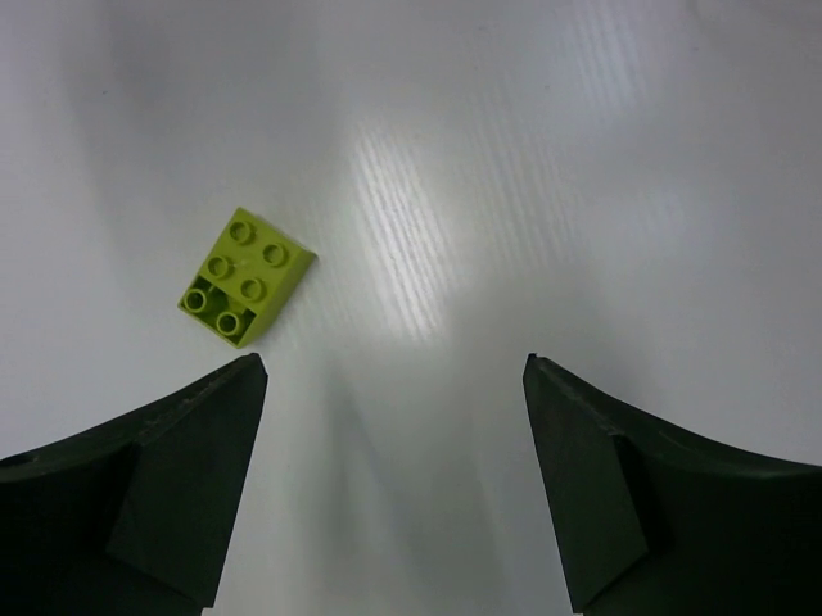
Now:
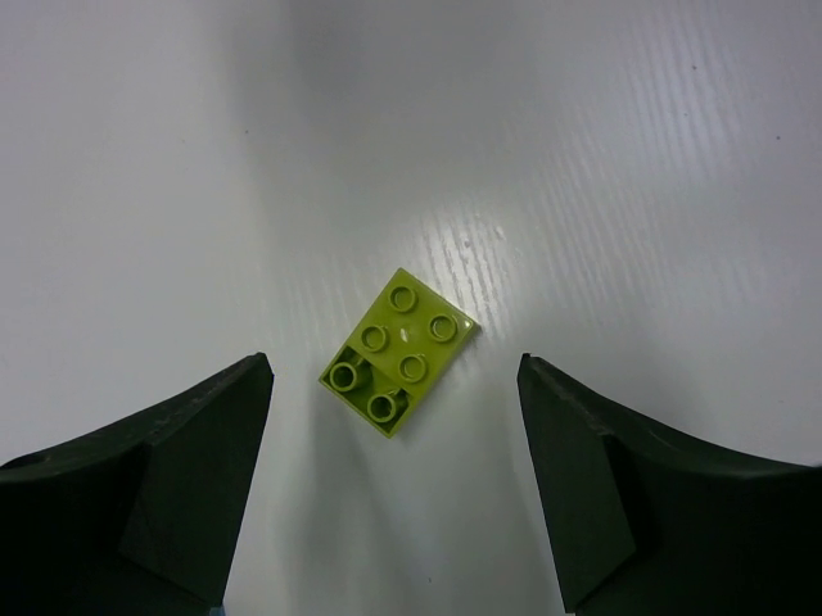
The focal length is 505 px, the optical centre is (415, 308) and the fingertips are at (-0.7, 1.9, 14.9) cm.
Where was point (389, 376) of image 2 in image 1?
[234, 297]
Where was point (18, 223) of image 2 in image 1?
out of view
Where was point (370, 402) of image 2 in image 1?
[218, 319]
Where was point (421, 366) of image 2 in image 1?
[258, 287]
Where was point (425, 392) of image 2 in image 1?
[265, 308]
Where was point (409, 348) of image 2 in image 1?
[247, 273]
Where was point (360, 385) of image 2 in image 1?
[210, 306]
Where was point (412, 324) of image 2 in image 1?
[249, 253]
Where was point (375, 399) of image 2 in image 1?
[223, 317]
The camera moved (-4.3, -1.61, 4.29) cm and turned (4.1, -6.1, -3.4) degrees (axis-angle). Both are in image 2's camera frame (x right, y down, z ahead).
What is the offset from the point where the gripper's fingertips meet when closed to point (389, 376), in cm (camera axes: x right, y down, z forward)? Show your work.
Same point in image 1: (234, 297)
Lens distortion: small
Corrected for the turn = (234, 297) rotated by (-4.1, 6.1, 3.4) degrees = (292, 324)
Shift in x = 292 - 389 = -97 px
Pixels from centre = 292 - 415 = -123 px
Depth = (focal length · move right - pixels from centre · move ahead) / shift = (505 · (-4.3) - (-123) · 4.29) / (-97) = (-2171.5 - (-527.67)) / (-97) = -1643.83 / (-97) = 16.9 cm
Right of the camera = (x - centre x) · depth / focal length = (389 - 415) · 16.9 / 505 = -0.9 cm
Down from the camera = (y - centre y) · depth / focal length = (376 - 308) · 16.9 / 505 = 2.3 cm
From the fingertips = (right, down, depth) - fingertips = (-0.9, 2.3, 16.9) - (-0.7, 1.9, 14.9) = (-0.2, 0.4, 2.0) cm
If I closed now, would that point be between the fingertips? maybe
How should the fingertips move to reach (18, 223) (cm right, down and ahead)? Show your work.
Same point in image 1: out of view, so can't triangulate
Depth by eye ≈ 21.9 cm
Right of the camera ≈ -17.5 cm
Down from the camera ≈ -3.7 cm
From the fingertips = (right, down, depth) - fingertips = (-17.5, -3.7, 21.9) - (-0.7, 1.9, 14.9) = (-16.8, -5.6, 7.0) cm
If I closed now, would that point be between the fingertips? no
